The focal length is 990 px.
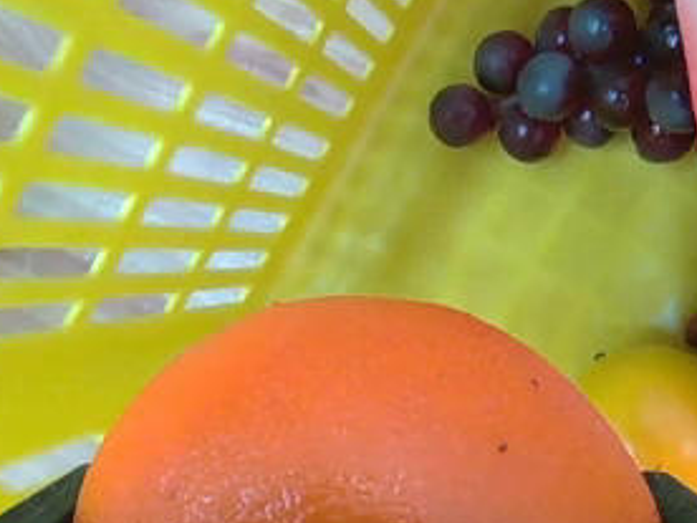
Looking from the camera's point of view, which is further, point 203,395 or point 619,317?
point 619,317

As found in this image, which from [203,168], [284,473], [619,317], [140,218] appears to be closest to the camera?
[284,473]

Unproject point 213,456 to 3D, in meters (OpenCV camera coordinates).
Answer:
(-0.014, 0.021, 0.105)

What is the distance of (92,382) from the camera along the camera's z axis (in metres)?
0.259

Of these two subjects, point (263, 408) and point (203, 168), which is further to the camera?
point (203, 168)

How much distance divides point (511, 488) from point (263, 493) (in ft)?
0.086

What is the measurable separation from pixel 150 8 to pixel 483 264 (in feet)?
0.539

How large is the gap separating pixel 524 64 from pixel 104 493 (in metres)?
0.241

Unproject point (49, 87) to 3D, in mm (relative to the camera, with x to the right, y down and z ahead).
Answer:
(-57, -33, 198)

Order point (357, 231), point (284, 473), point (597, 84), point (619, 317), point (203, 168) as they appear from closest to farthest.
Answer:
point (284, 473), point (203, 168), point (597, 84), point (619, 317), point (357, 231)

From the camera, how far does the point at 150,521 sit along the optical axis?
0.347 ft

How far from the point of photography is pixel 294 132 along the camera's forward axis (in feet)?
1.019

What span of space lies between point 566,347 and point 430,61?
109mm

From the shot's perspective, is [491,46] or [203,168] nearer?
[203,168]

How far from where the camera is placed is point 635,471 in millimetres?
119

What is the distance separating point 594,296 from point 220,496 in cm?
25.0

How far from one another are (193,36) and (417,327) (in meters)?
0.141

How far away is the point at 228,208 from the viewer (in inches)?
11.61

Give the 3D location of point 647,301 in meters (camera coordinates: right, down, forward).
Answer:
(0.102, 0.014, 0.327)

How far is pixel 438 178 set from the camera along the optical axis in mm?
345

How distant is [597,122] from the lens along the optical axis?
0.312m

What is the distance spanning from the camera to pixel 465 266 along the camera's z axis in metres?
0.344

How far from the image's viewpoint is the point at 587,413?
117mm
